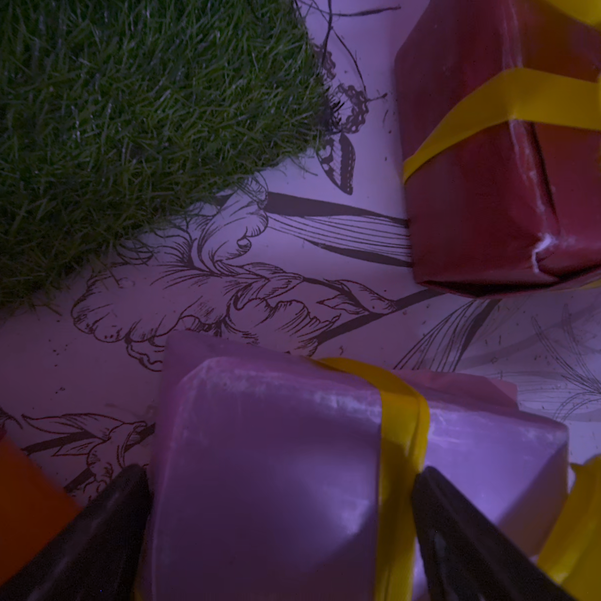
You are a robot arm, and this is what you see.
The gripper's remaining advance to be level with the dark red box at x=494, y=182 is 74mm.
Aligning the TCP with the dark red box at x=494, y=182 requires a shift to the right.
